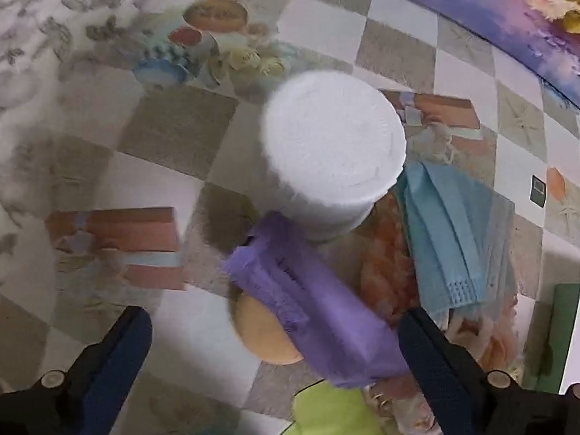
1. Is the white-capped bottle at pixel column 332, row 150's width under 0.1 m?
yes
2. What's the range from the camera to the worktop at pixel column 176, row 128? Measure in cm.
approx. 20.7 cm
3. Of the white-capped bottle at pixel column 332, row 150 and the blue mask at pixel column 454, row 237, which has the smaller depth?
the white-capped bottle
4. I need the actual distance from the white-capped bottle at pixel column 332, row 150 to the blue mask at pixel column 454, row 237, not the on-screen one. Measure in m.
approx. 0.082 m
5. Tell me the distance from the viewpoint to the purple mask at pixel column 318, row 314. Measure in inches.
approx. 5.3 in
